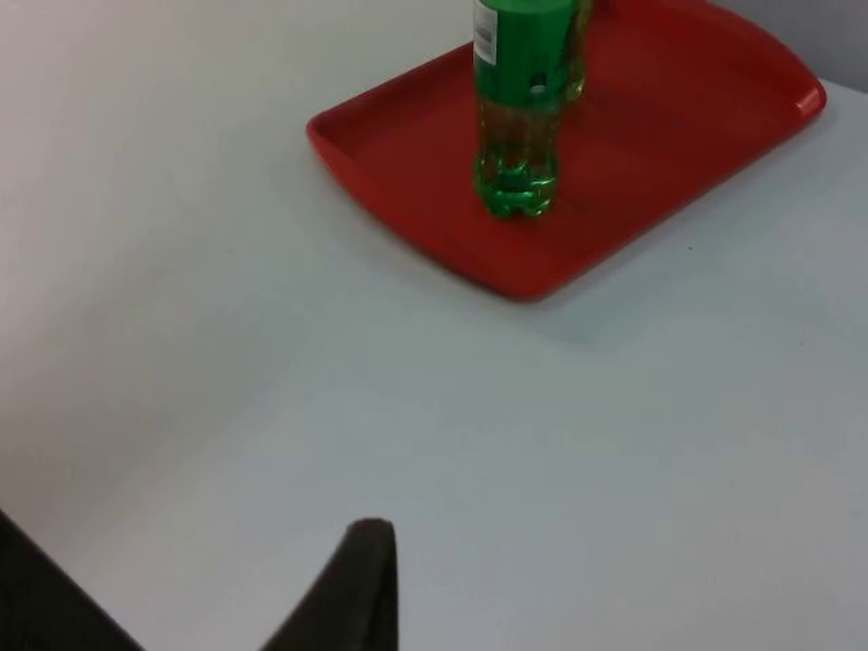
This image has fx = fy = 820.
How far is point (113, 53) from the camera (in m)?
0.77
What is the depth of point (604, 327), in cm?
52.5
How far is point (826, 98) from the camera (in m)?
0.65
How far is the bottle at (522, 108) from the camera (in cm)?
53.0
